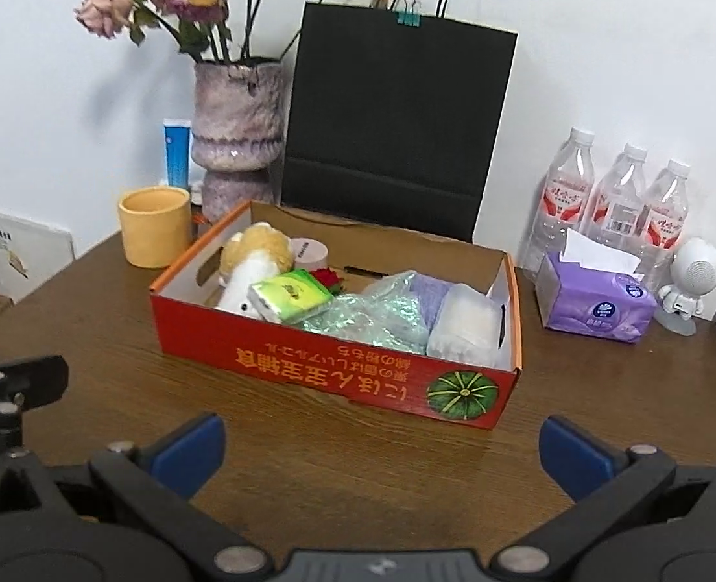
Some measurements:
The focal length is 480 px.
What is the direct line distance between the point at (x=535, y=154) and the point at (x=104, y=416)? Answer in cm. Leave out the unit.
60.4
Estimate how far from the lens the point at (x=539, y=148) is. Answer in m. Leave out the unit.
0.612
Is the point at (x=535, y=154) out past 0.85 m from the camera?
No
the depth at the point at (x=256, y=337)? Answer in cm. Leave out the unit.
40.1
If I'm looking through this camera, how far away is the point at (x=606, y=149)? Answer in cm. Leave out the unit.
58.1
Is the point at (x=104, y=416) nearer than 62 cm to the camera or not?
Yes
